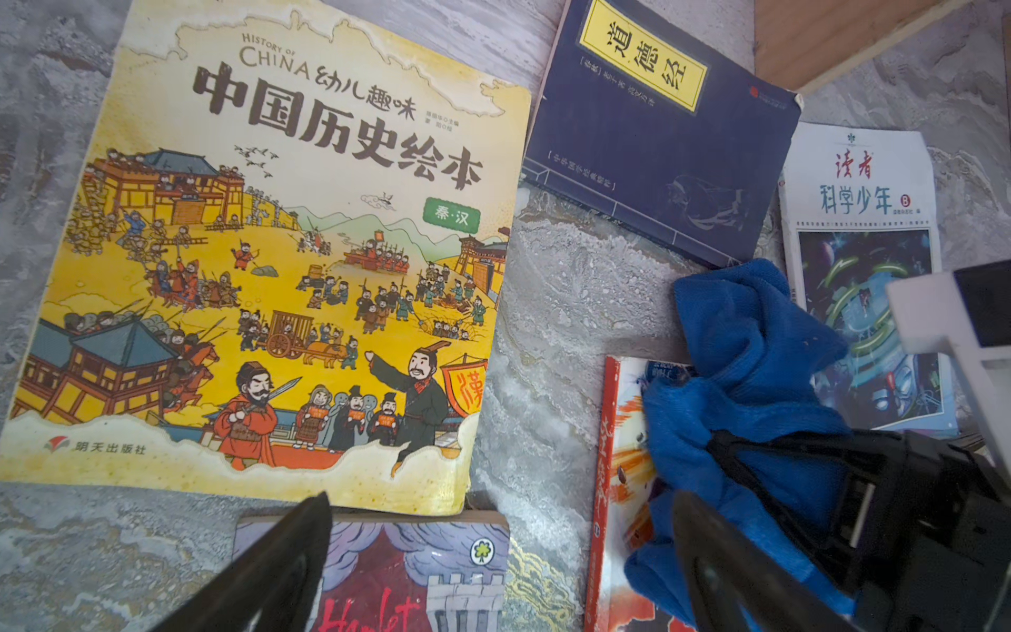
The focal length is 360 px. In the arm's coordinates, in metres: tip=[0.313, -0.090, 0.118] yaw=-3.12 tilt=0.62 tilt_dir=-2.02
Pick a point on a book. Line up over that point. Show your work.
Book: pixel (661, 132)
Where the gripper would land: (446, 429)
Error right in the image ≈ 0.140 m
Error up in the image ≈ 0.171 m
Image right, in the arm's axes = (cos(yaw), sin(yaw)) = (cos(-3.12), sin(-3.12)) = (-1.000, -0.022)
Image up, in the arm's axes = (-sin(yaw), cos(yaw)) = (0.022, -1.000)
Move = error right × image right + error up × image up = 0.140 × (-1.000, -0.022) + 0.171 × (0.022, -1.000) = (-0.136, -0.174) m
Goal = tip + move = (0.313, -0.090) + (-0.136, -0.174) = (0.177, -0.264) m
Distance to move = √((-0.136)² + (-0.174)²) = 0.221 m
Already lined up (within 0.02 m)? 0.221 ≥ 0.02, so no
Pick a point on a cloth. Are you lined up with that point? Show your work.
Cloth: pixel (760, 347)
Where the gripper would land: (446, 429)
Error right in the image ≈ 0.173 m
Error up in the image ≈ 0.038 m
Image right, in the arm's axes = (cos(yaw), sin(yaw)) = (cos(-3.12), sin(-3.12)) = (-1.000, -0.022)
Image up, in the arm's axes = (-sin(yaw), cos(yaw)) = (0.022, -1.000)
Move = error right × image right + error up × image up = 0.173 × (-1.000, -0.022) + 0.038 × (0.022, -1.000) = (-0.172, -0.042) m
Goal = tip + move = (0.313, -0.090) + (-0.172, -0.042) = (0.141, -0.132) m
Distance to move = √((-0.172)² + (-0.042)²) = 0.177 m
Lined up (within 0.02 m)? 0.177 ≥ 0.02, so no
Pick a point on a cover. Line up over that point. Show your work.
Cover: pixel (858, 176)
Where the gripper would land: (446, 429)
Error right in the image ≈ 0.357 m
Error up in the image ≈ 0.175 m
Image right, in the arm's axes = (cos(yaw), sin(yaw)) = (cos(-3.12), sin(-3.12)) = (-1.000, -0.022)
Image up, in the arm's axes = (-sin(yaw), cos(yaw)) = (0.022, -1.000)
Move = error right × image right + error up × image up = 0.357 × (-1.000, -0.022) + 0.175 × (0.022, -1.000) = (-0.353, -0.183) m
Goal = tip + move = (0.313, -0.090) + (-0.353, -0.183) = (-0.040, -0.273) m
Distance to move = √((-0.353)² + (-0.183)²) = 0.398 m
Already lined up (within 0.02 m)? 0.398 ≥ 0.02, so no
